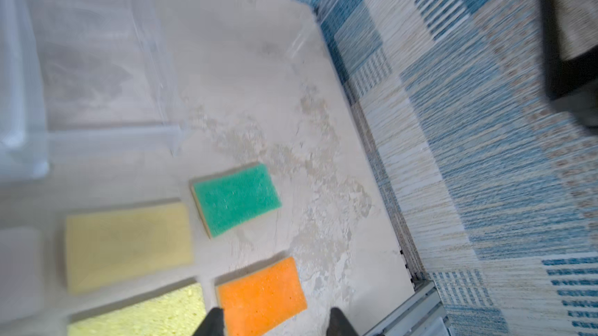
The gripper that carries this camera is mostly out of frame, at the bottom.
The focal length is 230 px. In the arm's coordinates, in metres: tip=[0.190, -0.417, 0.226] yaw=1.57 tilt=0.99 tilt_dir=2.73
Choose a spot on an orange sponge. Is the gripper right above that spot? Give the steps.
Orange sponge: at (261, 301)
Where the gripper would land: (179, 304)
Offset right in the image ≈ 0.099 m
Offset up in the image ≈ 0.001 m
Image right, in the arm's axes = (cos(yaw), sin(yaw)) = (cos(1.57), sin(1.57)) = (0.001, 1.000)
Image up, in the arm's axes = (-sin(yaw), cos(yaw)) = (-1.000, 0.001)
Move = offset right × image right + offset up × image up = 0.099 × (0.001, 1.000) + 0.001 × (-1.000, 0.001) = (-0.001, 0.099) m
New position = tip + move = (0.190, -0.417) + (-0.001, 0.099) = (0.189, -0.318) m
Distance to move = √((-0.001)² + 0.099²) = 0.099 m
Lined up (within 0.02 m)? 0.099 ≥ 0.02, so no
